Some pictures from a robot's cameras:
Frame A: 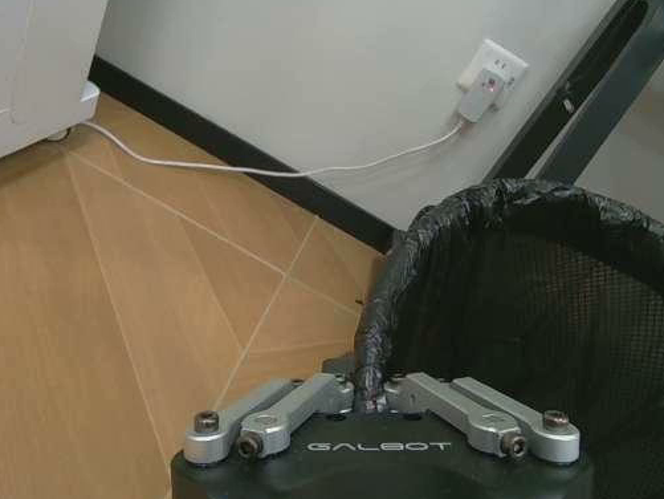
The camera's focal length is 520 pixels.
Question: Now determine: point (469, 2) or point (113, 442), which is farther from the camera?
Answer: Point (469, 2)

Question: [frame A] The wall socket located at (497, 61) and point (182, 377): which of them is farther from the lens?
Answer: The wall socket located at (497, 61)

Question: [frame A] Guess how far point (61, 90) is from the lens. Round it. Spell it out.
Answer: Seventy centimetres

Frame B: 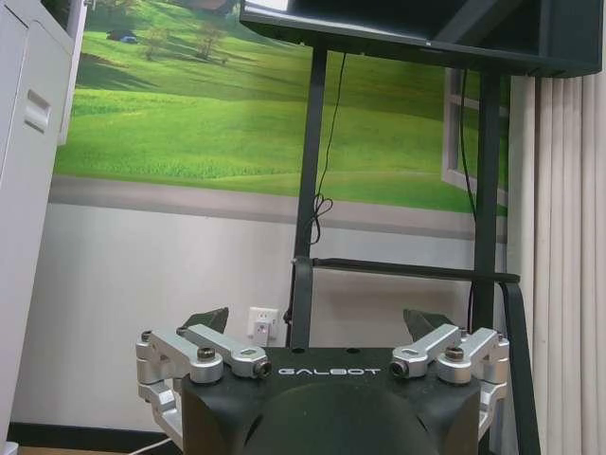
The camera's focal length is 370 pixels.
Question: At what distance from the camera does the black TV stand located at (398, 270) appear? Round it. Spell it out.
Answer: Eighty-two centimetres

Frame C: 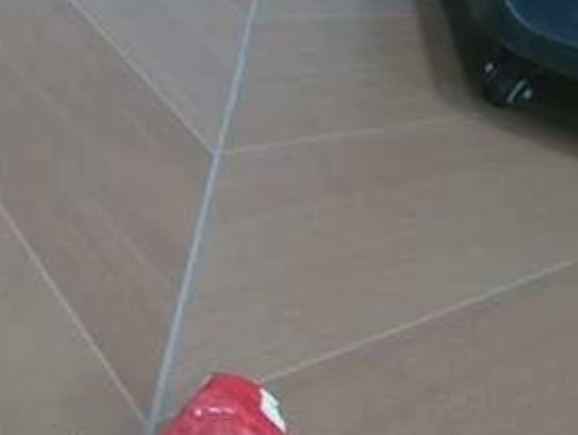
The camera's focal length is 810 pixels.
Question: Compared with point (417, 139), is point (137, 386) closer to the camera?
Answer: Yes

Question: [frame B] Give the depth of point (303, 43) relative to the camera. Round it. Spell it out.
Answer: Ninety-seven centimetres

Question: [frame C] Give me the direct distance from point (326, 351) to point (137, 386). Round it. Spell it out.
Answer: Nine centimetres

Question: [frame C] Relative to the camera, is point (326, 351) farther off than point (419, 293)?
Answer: No

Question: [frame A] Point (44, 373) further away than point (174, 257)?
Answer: No

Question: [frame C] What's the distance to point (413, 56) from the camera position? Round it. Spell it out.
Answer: Sixty-seven centimetres

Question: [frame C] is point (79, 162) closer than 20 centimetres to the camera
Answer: No

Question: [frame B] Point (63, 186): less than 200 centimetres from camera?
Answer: Yes

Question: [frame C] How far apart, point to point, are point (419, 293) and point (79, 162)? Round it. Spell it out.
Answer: Eighteen centimetres

